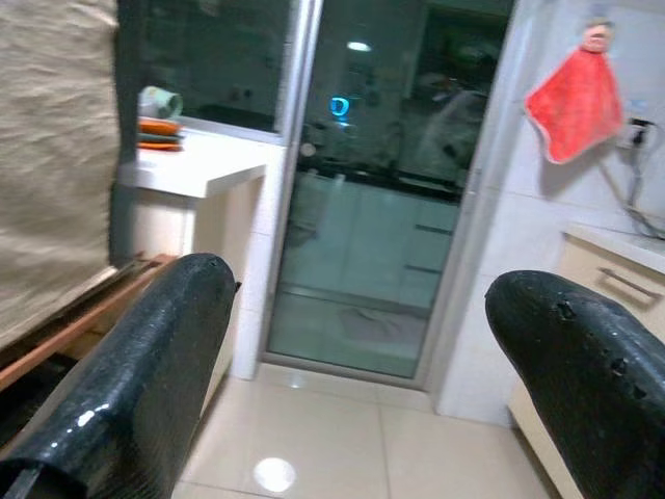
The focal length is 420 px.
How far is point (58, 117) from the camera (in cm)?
45.7
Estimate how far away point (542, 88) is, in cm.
99.5
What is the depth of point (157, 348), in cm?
6.4
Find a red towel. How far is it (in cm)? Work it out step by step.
Location: (577, 99)
Opposite edges: (558, 66), (594, 146)
Size in the image = √((594 - 558)² + (146 - 66)²) = 88 px
Real size ≈ 20.4 cm
Depth = focal length × real size / size in the image = 420 × 20.4 / 88 = 97.4 cm
